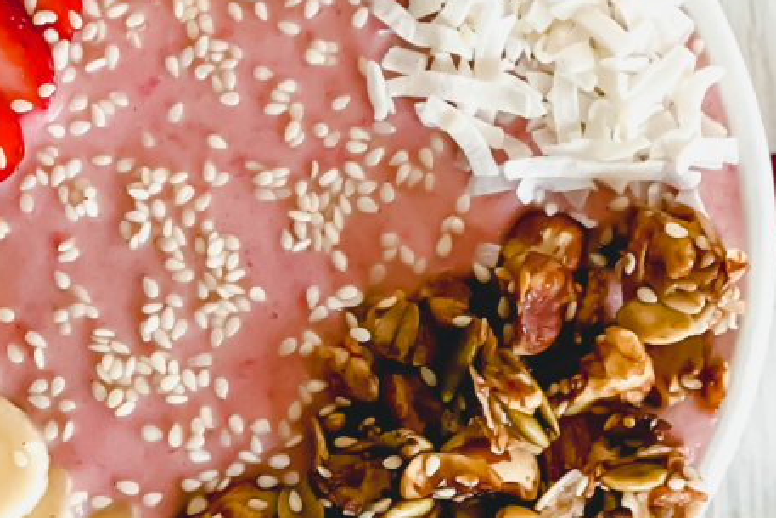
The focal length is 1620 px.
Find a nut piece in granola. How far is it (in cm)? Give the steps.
Position in the image: (678, 275)
Endpoints: (668, 208), (688, 335)
Span in the image = √((688 − 668)² + (335 − 208)²) = 129 px
True span ≈ 1.8 cm
Distance = focal length × true span ÷ span in the image = 1620 × 1.8 ÷ 129 = 22.6 cm
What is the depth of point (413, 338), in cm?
23.5
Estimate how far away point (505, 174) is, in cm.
23.6
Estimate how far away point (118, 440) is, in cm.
23.9
